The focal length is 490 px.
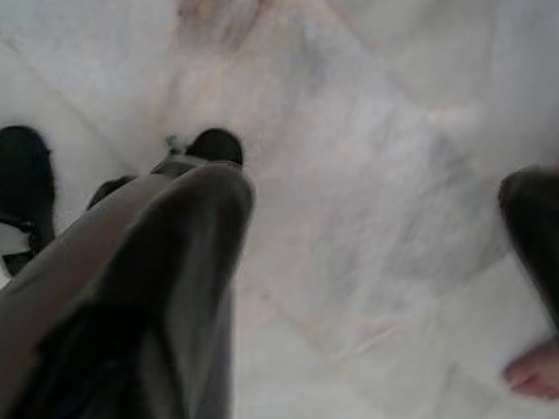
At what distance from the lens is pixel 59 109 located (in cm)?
61.8

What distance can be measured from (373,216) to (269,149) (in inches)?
6.41

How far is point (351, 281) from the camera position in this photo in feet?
2.21

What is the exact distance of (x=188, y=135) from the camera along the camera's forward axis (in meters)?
0.63

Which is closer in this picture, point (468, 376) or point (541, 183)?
point (541, 183)

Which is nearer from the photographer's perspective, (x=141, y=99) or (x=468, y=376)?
(x=141, y=99)

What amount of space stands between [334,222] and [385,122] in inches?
5.76

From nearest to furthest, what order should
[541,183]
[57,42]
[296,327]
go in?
[541,183] < [57,42] < [296,327]

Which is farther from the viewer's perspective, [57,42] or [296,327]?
[296,327]

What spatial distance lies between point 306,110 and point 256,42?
10.4 cm

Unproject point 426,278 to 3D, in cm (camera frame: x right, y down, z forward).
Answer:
(20.2, 9.4, 67.1)

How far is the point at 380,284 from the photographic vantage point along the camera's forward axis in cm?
67.4

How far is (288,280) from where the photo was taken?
673 mm

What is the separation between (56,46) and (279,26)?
0.27m

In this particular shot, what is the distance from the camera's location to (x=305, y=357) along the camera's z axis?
701 mm

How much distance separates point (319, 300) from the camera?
0.68m

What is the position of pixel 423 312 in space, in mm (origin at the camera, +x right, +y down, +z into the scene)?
(200, 143, 684)

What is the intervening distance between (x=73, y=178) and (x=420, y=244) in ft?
1.51

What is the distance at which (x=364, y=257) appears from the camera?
26.20 inches

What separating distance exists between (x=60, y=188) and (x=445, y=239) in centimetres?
50.6

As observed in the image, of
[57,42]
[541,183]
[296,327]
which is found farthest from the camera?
[296,327]

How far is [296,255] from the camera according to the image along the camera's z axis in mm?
665

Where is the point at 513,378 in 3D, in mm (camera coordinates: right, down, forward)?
(338, 244, 706)
